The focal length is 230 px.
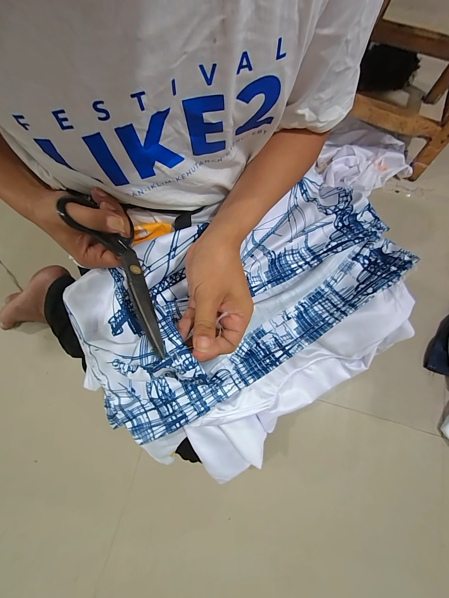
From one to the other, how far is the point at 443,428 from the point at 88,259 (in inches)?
28.55

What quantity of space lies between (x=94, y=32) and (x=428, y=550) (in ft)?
2.786

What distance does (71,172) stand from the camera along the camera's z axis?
0.886 ft

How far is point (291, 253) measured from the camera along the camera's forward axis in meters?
0.381

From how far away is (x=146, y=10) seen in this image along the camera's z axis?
15.1 cm

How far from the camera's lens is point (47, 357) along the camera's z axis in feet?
1.749

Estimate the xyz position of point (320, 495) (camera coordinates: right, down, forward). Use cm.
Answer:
(19.1, 39.1, 46.5)

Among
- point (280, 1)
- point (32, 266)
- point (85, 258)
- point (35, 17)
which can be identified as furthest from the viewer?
point (32, 266)

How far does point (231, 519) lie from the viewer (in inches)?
17.76

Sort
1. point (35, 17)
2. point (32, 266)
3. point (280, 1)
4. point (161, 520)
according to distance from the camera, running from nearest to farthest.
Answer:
point (35, 17)
point (280, 1)
point (161, 520)
point (32, 266)

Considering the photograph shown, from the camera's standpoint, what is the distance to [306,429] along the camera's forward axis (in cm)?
49.5

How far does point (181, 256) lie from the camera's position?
333 mm

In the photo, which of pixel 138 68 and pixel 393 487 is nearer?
pixel 138 68

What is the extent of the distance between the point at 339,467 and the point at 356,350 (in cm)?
27.0

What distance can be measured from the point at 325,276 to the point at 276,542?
0.525 meters

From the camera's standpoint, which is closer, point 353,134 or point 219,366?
point 219,366

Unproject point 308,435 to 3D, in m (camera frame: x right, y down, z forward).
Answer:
(0.176, 0.288, 0.490)

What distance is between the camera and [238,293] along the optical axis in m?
0.253

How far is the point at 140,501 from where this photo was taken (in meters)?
0.451

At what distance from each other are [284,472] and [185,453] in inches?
8.80

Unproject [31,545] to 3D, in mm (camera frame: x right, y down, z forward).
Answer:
(-350, 447, 424)

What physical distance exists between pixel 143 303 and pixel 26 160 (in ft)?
0.784

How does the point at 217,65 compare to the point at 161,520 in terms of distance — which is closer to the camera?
the point at 217,65
